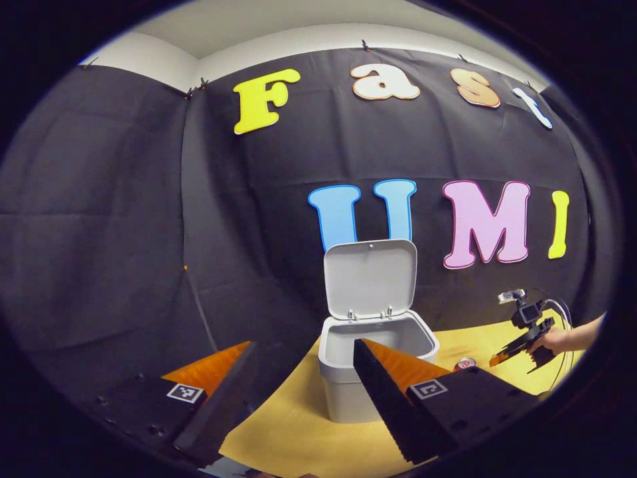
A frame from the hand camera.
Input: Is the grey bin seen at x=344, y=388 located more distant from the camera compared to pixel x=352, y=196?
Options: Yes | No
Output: No
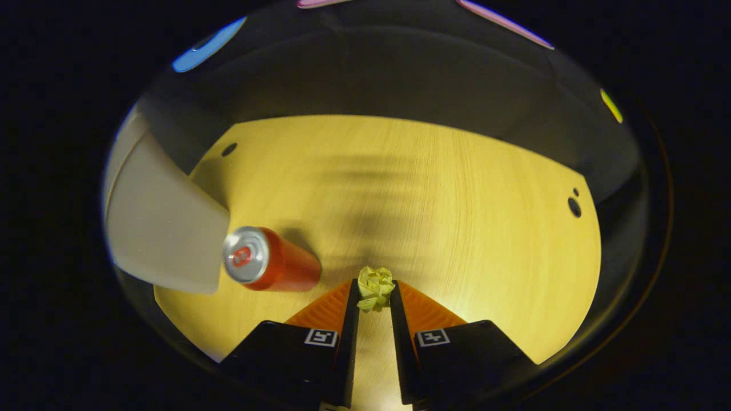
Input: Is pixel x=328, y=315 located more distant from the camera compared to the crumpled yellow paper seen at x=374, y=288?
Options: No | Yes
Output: No
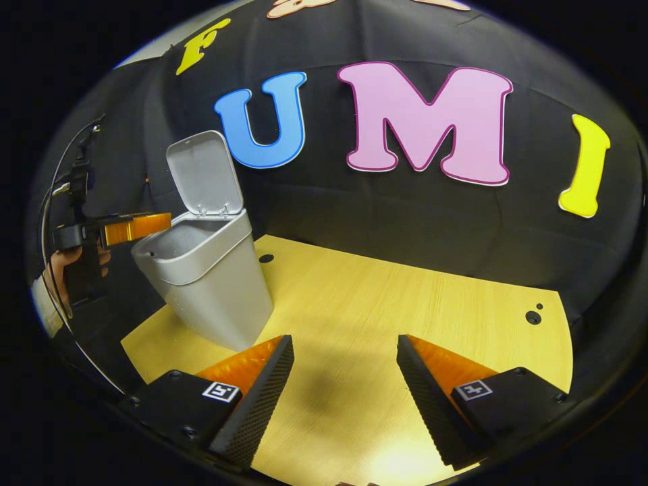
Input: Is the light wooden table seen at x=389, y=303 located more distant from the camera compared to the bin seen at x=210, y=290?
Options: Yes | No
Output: Yes
